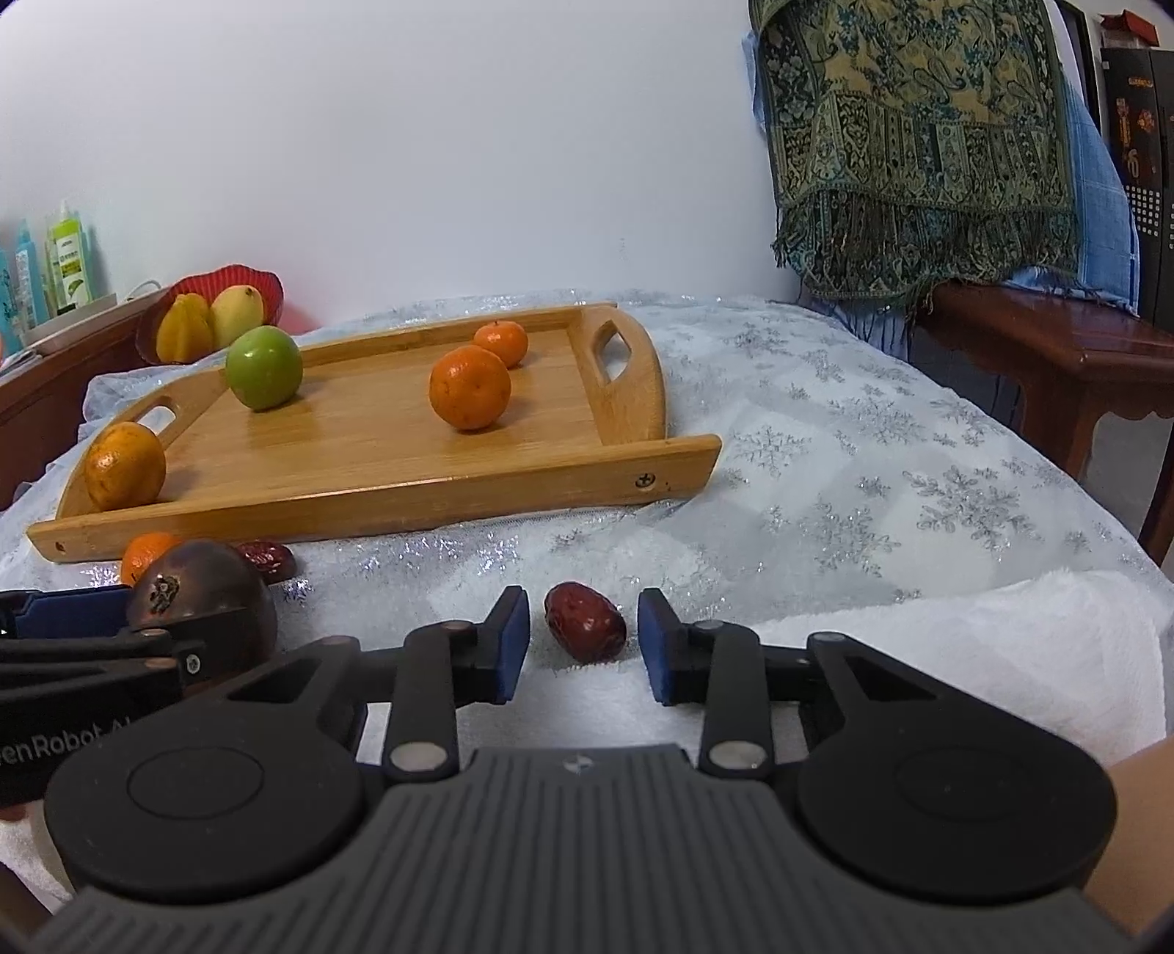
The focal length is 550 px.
Input: Which 3D move takes the red date located at (588, 627) to the apple located at (263, 369), stated as camera left/right, up/down and forward/back distances? I need it in centimeters.
Output: 21.9 cm to the left / 11.4 cm up / 16.5 cm forward
Input: Given that the bigger mandarin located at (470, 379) won't move, must the patterned shawl go left or right to reach it?
Output: left
Input: Which is it for the red date to reach the bigger mandarin: farther from the camera, or closer to it?
Output: farther
Input: Which way does the patterned shawl need to move relative to the camera to reach the red date, farther or closer?
Output: closer
